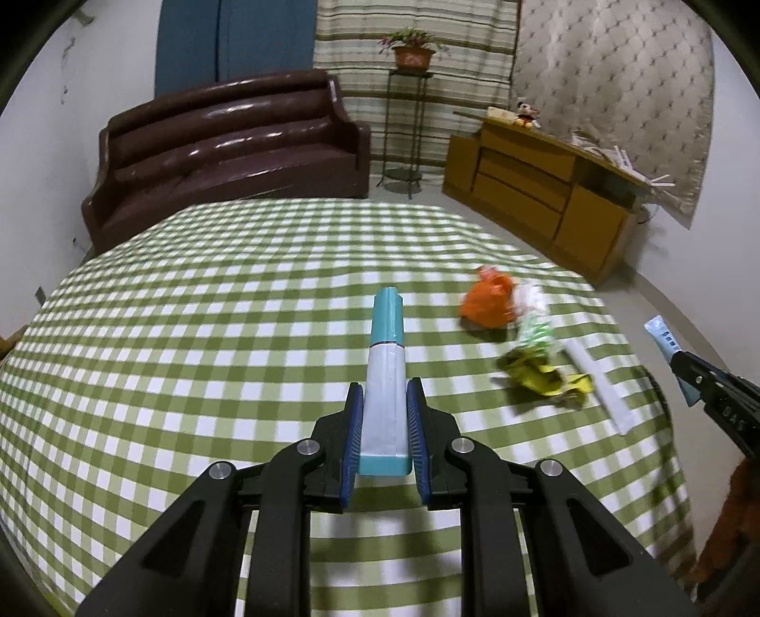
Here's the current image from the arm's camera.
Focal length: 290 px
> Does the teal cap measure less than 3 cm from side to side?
Yes.
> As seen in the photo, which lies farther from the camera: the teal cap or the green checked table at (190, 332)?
The green checked table, by depth.
